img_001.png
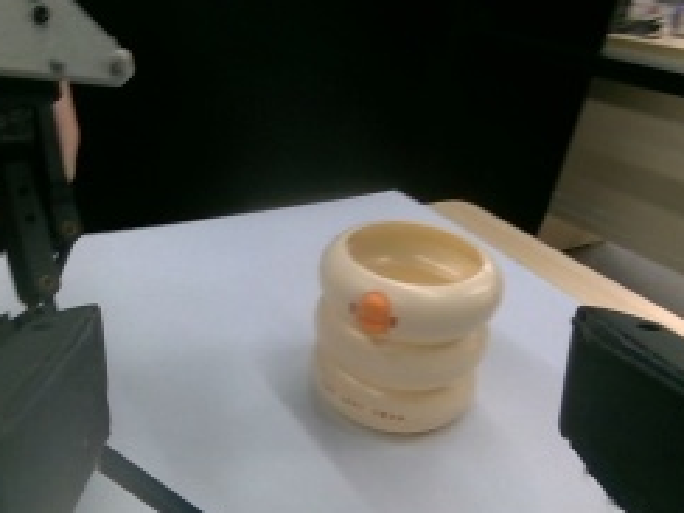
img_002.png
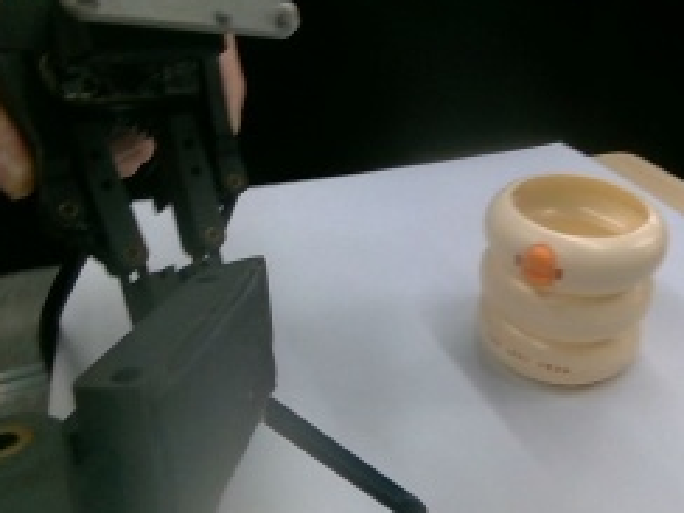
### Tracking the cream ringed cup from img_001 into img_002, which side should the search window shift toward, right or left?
Right

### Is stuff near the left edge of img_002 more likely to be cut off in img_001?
Yes

